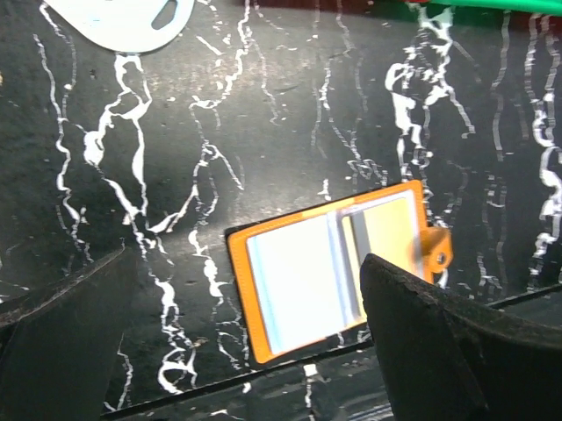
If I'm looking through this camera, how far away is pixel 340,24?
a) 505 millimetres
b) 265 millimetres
b)
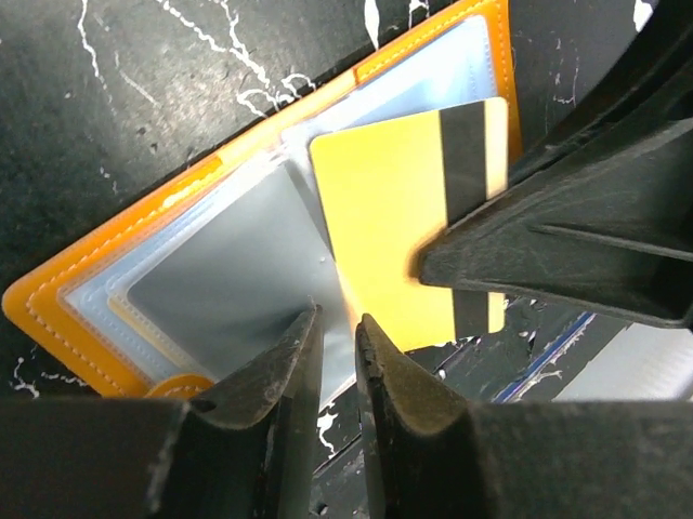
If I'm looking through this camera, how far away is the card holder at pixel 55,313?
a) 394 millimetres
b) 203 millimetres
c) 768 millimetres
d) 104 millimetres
d)
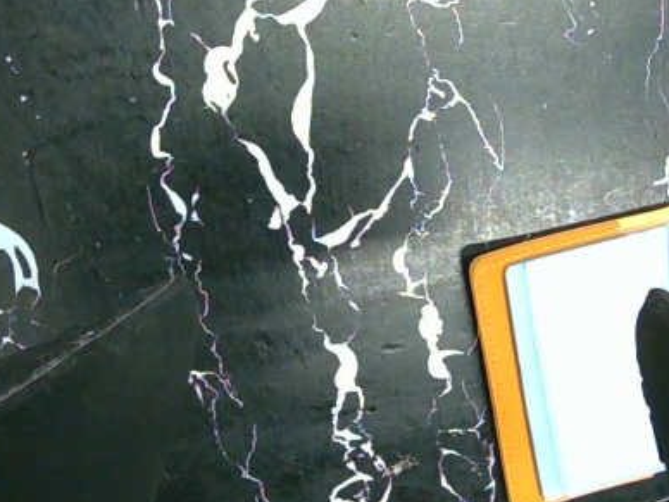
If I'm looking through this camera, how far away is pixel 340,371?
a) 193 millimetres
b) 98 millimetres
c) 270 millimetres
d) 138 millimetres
c)
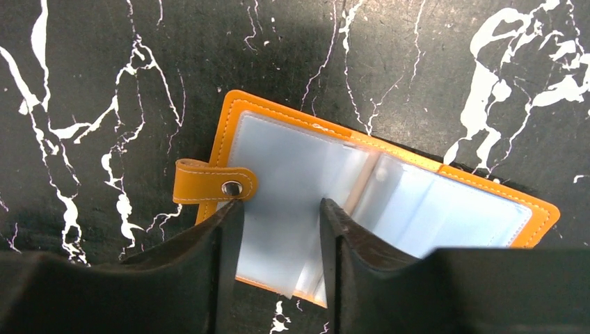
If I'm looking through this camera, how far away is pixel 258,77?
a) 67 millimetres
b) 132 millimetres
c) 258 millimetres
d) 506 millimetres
b)
